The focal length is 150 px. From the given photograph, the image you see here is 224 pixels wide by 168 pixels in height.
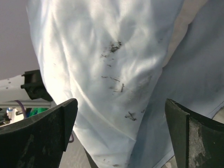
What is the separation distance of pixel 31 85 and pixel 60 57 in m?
0.320

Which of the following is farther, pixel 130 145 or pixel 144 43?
pixel 130 145

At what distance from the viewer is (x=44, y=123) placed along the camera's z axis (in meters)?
0.094

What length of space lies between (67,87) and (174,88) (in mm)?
146

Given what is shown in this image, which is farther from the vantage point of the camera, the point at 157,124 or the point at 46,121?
the point at 157,124

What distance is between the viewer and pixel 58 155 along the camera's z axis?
111mm

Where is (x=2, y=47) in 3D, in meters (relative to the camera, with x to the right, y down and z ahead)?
(-0.445, -0.150, 0.662)

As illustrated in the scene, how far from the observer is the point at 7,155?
0.217 feet

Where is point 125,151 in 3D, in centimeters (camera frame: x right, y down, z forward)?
(1.6, 8.0, 17.8)

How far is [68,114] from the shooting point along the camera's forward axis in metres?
0.128

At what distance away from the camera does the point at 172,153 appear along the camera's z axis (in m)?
0.205

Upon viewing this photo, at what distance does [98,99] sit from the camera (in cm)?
16.3

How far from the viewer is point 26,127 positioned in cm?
8.1

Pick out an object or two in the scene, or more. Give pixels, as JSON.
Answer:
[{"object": "plump off-white pillow", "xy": [180, 29]}]

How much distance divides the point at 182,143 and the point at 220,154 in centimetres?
4.1

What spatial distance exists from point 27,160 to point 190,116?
92 millimetres

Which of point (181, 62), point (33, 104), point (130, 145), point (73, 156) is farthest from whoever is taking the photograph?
point (33, 104)

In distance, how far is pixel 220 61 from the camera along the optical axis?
16.5cm
